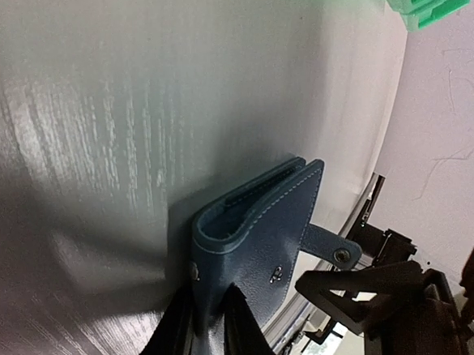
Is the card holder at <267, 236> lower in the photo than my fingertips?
no
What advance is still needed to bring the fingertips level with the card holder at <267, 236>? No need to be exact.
0.01m
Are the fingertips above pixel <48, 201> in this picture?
no
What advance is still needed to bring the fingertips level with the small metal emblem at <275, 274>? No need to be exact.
0.02m
